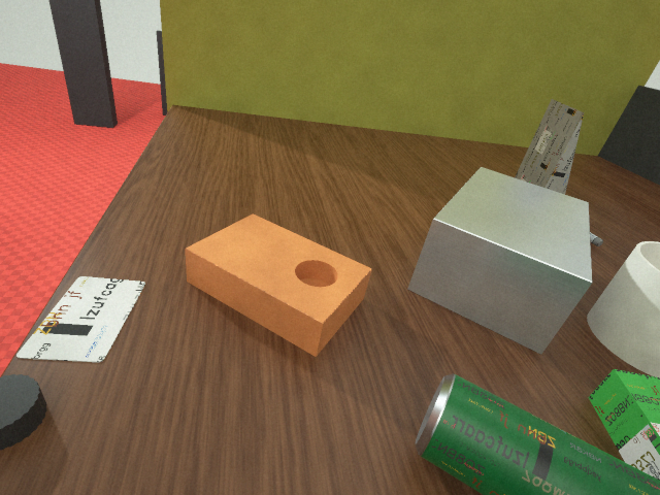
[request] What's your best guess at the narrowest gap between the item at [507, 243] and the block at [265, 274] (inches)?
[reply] 2.1
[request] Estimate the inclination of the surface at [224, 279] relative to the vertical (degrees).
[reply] 0
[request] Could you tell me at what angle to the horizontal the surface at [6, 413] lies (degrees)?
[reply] 0
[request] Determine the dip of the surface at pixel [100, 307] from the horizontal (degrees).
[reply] 0
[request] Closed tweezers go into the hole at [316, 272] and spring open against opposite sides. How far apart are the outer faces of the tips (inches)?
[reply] 1.5
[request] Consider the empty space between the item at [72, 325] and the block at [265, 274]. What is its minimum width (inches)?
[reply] 1.3
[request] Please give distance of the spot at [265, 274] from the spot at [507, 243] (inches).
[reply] 8.1
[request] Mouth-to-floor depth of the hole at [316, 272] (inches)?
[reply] 0.8
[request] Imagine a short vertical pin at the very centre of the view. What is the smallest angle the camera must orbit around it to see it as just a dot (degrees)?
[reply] 57
